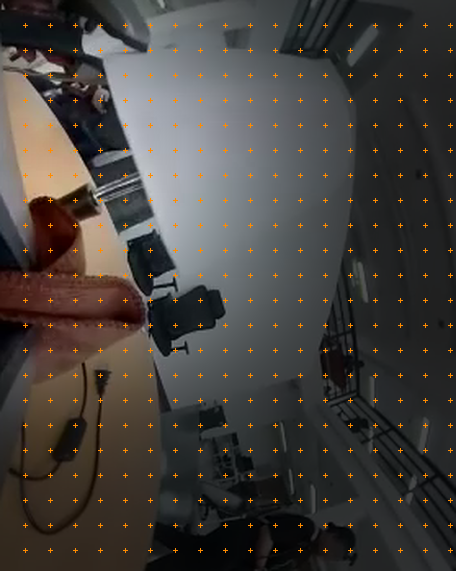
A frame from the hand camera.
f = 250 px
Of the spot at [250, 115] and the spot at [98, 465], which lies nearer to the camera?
The spot at [250, 115].
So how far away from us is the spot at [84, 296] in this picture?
7.2 cm.
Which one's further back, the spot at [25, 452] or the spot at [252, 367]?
The spot at [252, 367].
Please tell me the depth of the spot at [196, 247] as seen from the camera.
17.0 cm.
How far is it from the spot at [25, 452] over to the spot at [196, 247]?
23.9 cm.
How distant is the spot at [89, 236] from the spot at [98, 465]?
45.9 cm.
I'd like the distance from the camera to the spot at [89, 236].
49.2 cm.
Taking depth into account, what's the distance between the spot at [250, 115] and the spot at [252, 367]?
289.2 cm.
